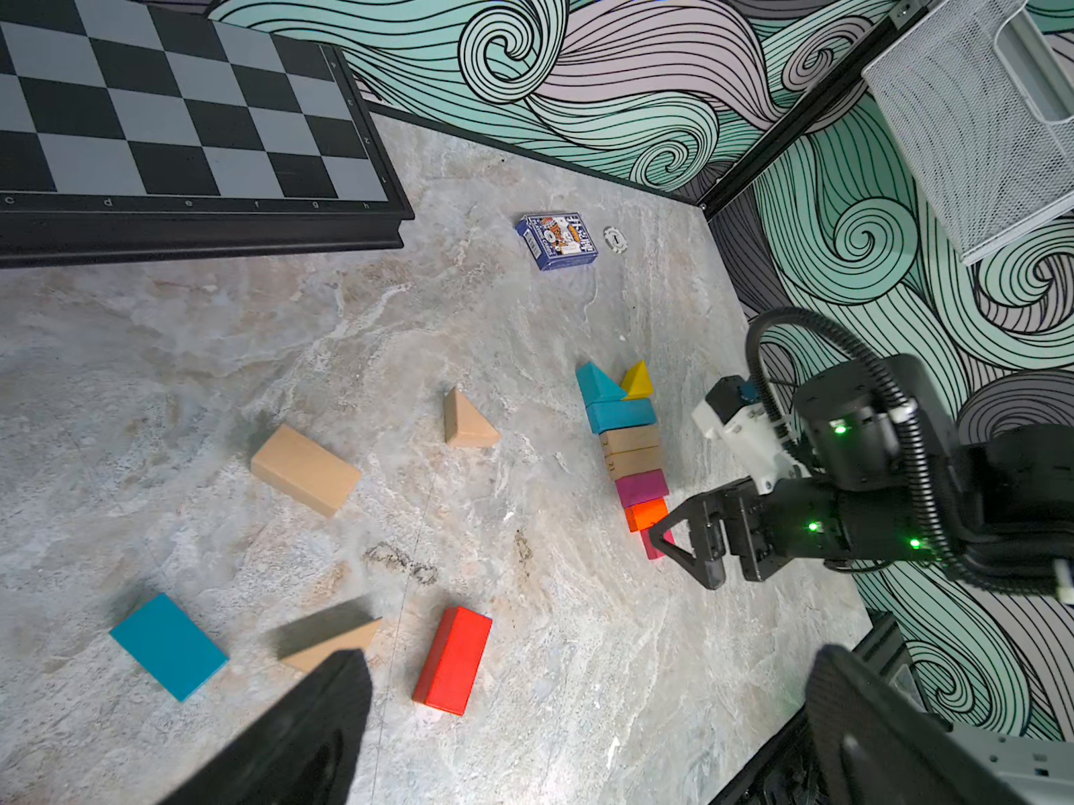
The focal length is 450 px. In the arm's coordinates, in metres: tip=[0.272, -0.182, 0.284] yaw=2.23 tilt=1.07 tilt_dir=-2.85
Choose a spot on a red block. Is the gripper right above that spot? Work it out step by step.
Red block: pixel (443, 689)
Going straight down, the gripper lands at: (357, 668)
Gap right in the picture ~ 0.050 m
Gap up in the picture ~ -0.012 m
Picture right, in the arm's axes = (cos(yaw), sin(yaw)) = (cos(2.23), sin(2.23)) = (-0.612, 0.790)
Picture up, in the arm's axes = (-sin(yaw), cos(yaw)) = (-0.790, -0.612)
Move = gap right * picture right + gap up * picture up = 0.050 * (-0.612, 0.790) + (-0.012) * (-0.790, -0.612) = (-0.021, 0.047) m
Goal = tip + move = (0.272, -0.182) + (-0.021, 0.047) = (0.251, -0.135) m
Distance to move = sqrt((-0.021)**2 + 0.047**2) = 0.051 m
Lined up (within 0.02 m)? 0.051 >= 0.02, so no
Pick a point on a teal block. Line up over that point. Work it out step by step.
Teal block: pixel (617, 414)
Going straight down, the gripper lands at: (357, 668)
Gap right in the picture ~ 0.213 m
Gap up in the picture ~ 0.227 m
Picture right, in the arm's axes = (cos(yaw), sin(yaw)) = (cos(2.23), sin(2.23)) = (-0.612, 0.790)
Picture up, in the arm's axes = (-sin(yaw), cos(yaw)) = (-0.790, -0.612)
Move = gap right * picture right + gap up * picture up = 0.213 * (-0.612, 0.790) + 0.227 * (-0.790, -0.612) = (-0.310, 0.029) m
Goal = tip + move = (0.272, -0.182) + (-0.310, 0.029) = (-0.038, -0.153) m
Distance to move = sqrt((-0.310)**2 + 0.029**2) = 0.311 m
Already lined up (within 0.02 m)? 0.311 >= 0.02, so no
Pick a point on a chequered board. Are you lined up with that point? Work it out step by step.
Chequered board: pixel (117, 104)
Going straight down, the gripper lands at: (357, 668)
Gap right in the picture ~ -0.222 m
Gap up in the picture ~ 0.310 m
Picture right, in the arm's axes = (cos(yaw), sin(yaw)) = (cos(2.23), sin(2.23)) = (-0.612, 0.790)
Picture up, in the arm's axes = (-sin(yaw), cos(yaw)) = (-0.790, -0.612)
Move = gap right * picture right + gap up * picture up = -0.222 * (-0.612, 0.790) + 0.310 * (-0.790, -0.612) = (-0.109, -0.365) m
Goal = tip + move = (0.272, -0.182) + (-0.109, -0.365) = (0.163, -0.547) m
Distance to move = sqrt((-0.109)**2 + (-0.365)**2) = 0.381 m
Lined up (within 0.02 m)? 0.381 >= 0.02, so no
